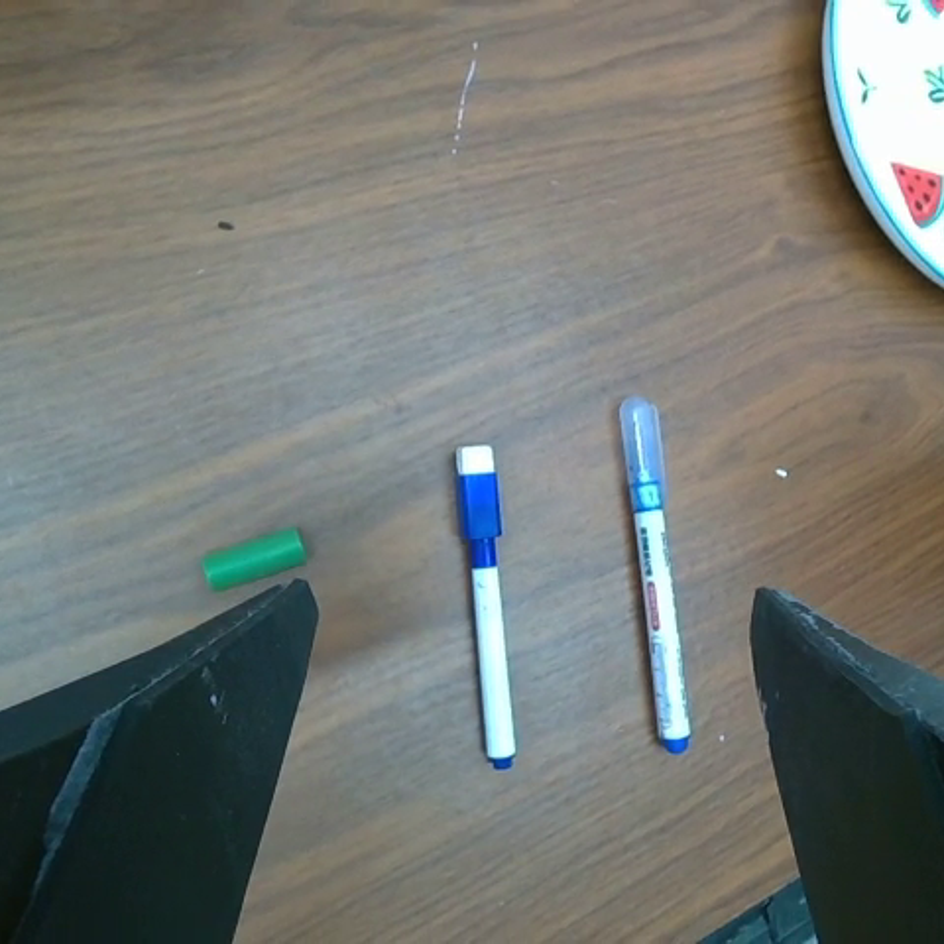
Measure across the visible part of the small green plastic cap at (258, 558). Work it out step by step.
True span ≈ 3.2 cm
Endpoints: (203, 576), (306, 543)
Apparent span = √((306 − 203)² + (576 − 543)²) = 108 px
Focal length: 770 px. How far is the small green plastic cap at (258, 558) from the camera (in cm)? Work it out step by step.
Distance from the camera = focal length × true span ÷ apparent span = 770 × 3.2 ÷ 108 = 22.8 cm
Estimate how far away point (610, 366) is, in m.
0.298
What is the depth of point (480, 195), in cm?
28.3
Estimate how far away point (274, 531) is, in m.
0.251
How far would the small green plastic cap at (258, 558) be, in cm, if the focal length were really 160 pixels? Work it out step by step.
Distance from the camera = focal length × true span ÷ apparent span = 160 × 3.2 ÷ 108 = 4.7 cm
